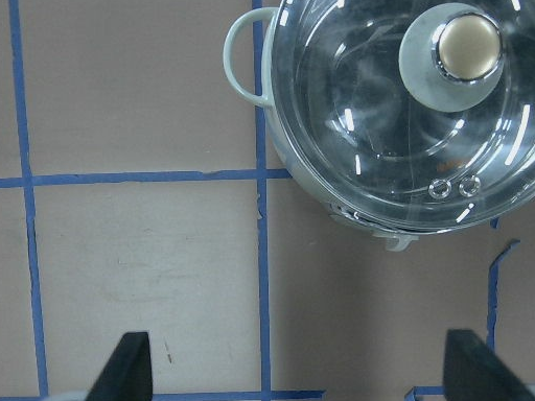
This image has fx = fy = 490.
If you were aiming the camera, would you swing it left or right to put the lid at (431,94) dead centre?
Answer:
Right
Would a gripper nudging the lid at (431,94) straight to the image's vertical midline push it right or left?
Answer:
Left
